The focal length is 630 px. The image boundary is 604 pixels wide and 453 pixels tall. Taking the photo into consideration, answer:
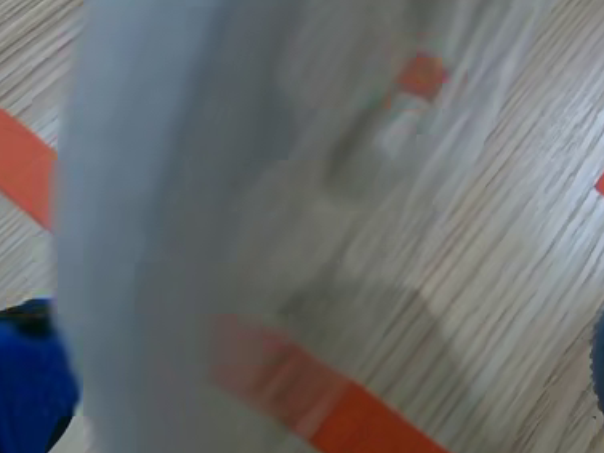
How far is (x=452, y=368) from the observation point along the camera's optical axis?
0.17m

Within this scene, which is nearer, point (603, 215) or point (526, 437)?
point (526, 437)

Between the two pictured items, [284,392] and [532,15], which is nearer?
[284,392]

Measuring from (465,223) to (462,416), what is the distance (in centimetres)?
6.0

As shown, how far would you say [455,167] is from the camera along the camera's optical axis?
0.20 metres

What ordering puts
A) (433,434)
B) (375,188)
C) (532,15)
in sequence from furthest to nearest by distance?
(532,15)
(375,188)
(433,434)

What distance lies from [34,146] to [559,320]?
0.550 ft

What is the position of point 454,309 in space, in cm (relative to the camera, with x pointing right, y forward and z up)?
(4.3, 17.9, -2.4)

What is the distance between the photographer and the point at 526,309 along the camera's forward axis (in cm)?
18.0

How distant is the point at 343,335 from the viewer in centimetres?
17.4

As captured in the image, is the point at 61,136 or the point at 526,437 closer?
the point at 526,437

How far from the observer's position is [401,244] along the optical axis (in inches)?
7.44

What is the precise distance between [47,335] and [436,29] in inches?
6.72

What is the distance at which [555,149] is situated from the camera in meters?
0.21

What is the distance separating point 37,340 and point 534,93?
185 millimetres

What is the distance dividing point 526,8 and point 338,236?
0.390 feet

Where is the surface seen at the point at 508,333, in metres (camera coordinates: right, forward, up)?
(0.058, 0.176, -0.030)

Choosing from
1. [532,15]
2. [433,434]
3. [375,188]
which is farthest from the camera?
[532,15]

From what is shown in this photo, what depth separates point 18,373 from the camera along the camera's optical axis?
8.8cm

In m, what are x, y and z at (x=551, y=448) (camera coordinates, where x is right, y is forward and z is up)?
(0.066, 0.161, -0.059)

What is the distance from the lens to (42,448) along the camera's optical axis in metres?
0.10

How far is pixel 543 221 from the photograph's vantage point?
0.641 ft

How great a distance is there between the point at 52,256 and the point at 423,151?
0.12m
